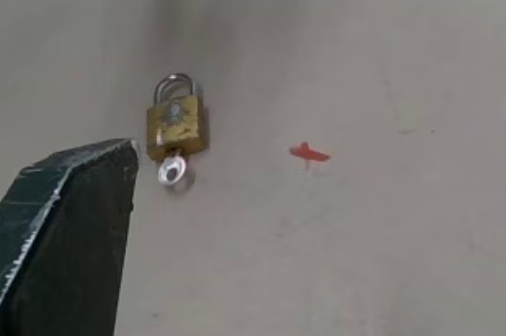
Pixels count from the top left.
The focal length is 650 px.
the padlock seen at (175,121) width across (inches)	1
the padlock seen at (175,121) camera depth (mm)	262
